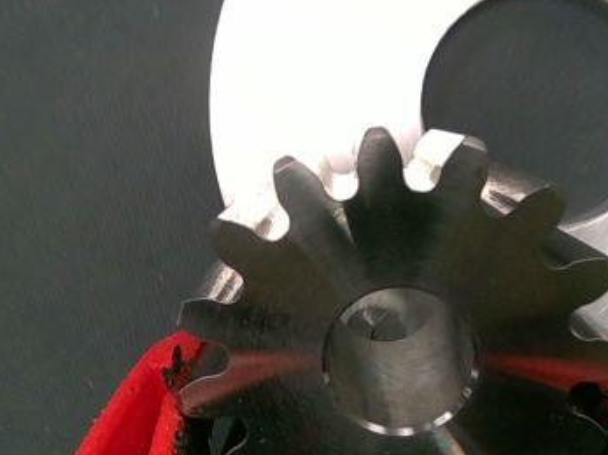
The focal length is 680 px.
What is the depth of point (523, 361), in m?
0.074
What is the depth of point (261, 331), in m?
0.073
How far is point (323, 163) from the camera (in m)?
0.136
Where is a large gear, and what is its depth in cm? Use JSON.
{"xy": [363, 405], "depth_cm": 7.7}
